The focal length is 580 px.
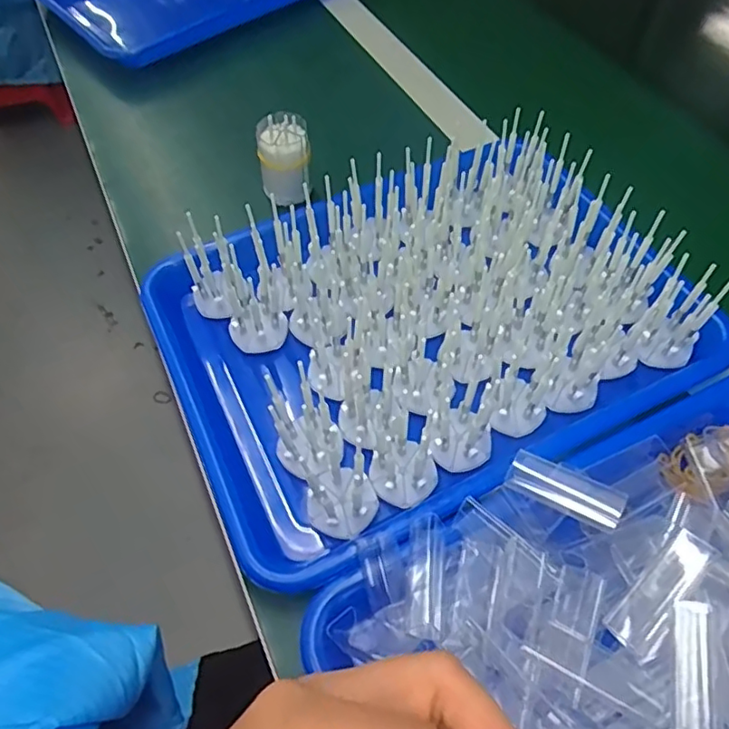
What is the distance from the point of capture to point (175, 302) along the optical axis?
41.1 centimetres

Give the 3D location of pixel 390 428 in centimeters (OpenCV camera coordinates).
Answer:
(1.5, 3.8, 34.5)

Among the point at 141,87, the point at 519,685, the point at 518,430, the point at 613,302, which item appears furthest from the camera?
the point at 141,87

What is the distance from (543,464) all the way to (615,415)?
2.84 inches

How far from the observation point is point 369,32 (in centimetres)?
68.9

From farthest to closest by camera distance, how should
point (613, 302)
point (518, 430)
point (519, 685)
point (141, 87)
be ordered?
1. point (141, 87)
2. point (613, 302)
3. point (518, 430)
4. point (519, 685)

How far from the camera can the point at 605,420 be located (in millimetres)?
336

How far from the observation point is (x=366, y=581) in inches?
11.50

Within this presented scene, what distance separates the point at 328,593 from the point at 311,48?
57.8 cm

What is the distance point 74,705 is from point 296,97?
1.903ft

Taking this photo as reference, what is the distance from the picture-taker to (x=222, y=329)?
40.8 cm

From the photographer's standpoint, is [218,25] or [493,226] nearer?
[493,226]

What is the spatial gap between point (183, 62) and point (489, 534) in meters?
0.556

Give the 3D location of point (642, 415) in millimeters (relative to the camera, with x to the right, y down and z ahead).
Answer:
(161, 29, 339)

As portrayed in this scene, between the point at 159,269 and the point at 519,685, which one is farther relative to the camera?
the point at 159,269

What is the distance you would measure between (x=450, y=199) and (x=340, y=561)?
27.3 centimetres

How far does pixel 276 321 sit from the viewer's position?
0.386 m

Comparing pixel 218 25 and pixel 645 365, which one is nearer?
pixel 645 365

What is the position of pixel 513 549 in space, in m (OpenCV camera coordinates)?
(0.075, 0.094, 0.298)

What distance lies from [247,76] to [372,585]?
53.0cm

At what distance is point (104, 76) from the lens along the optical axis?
0.609 m

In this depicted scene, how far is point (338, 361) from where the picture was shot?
38.5 cm

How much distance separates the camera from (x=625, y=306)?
1.275 ft
